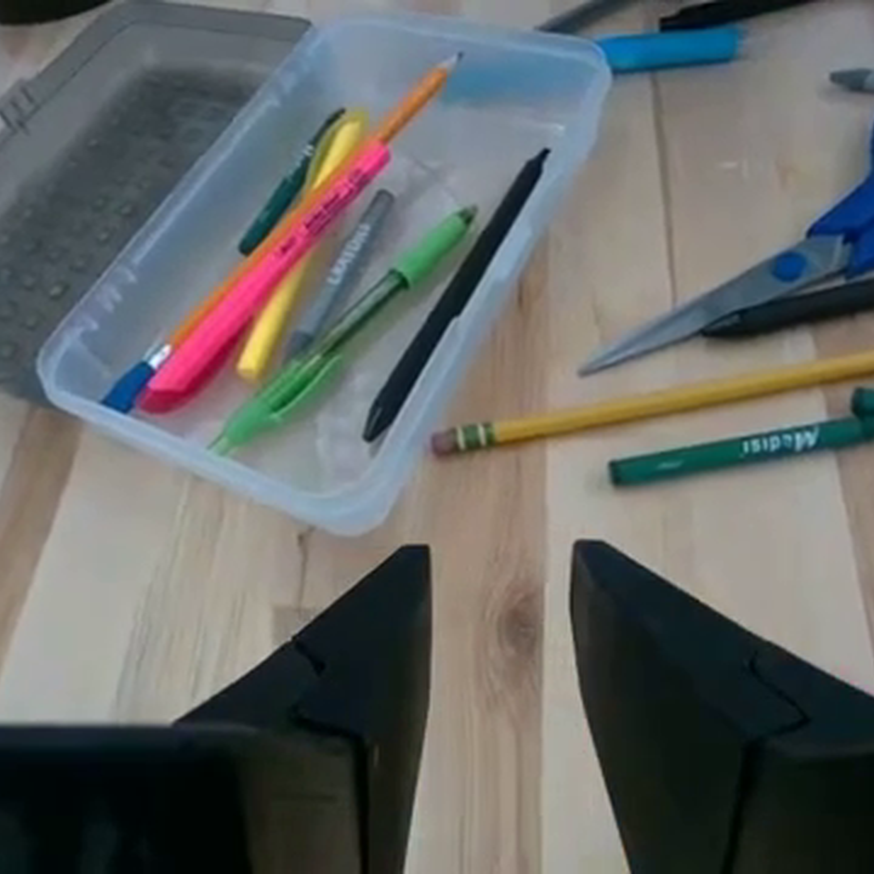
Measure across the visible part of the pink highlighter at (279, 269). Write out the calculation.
True span ≈ 13.8 cm
Edges: (149, 410), (388, 152)
Apparent span = √((388 - 149)² + (410 - 152)²) = 352 px
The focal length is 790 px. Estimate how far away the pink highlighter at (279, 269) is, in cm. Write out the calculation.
Depth = focal length × true span / apparent span = 790 × 13.8 / 352 = 31.0 cm
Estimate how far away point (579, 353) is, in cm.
27.8
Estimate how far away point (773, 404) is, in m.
0.253
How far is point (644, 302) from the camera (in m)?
0.284
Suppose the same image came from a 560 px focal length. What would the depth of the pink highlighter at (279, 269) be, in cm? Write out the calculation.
Depth = focal length × true span / apparent span = 560 × 13.8 / 352 = 22.0 cm
